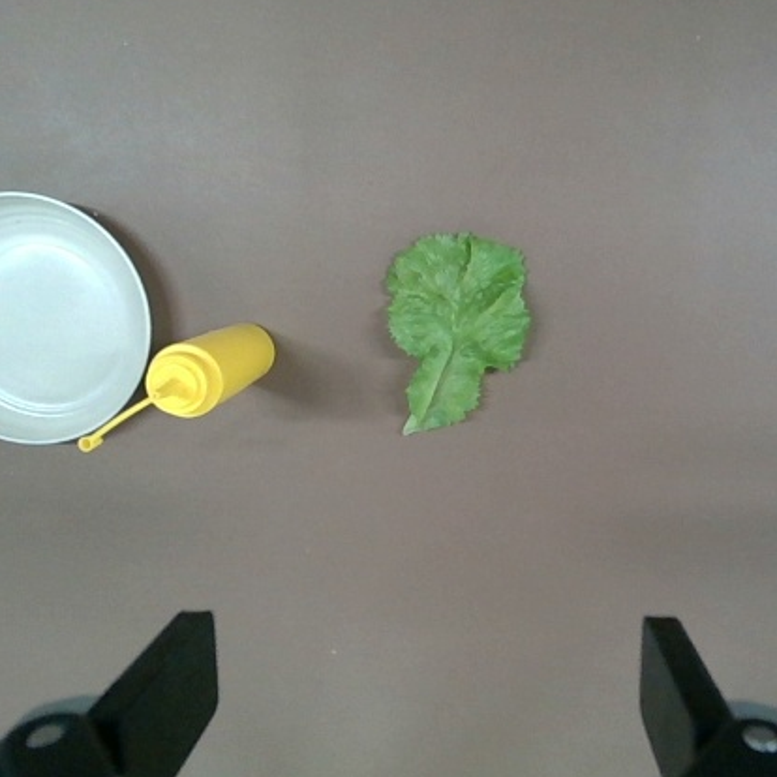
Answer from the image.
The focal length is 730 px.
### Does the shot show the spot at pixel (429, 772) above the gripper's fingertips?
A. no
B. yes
A.

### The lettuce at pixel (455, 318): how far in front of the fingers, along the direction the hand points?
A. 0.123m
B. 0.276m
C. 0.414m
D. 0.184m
C.

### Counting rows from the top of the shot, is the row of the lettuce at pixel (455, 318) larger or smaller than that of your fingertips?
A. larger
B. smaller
B.

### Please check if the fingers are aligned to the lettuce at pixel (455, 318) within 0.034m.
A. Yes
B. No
B.

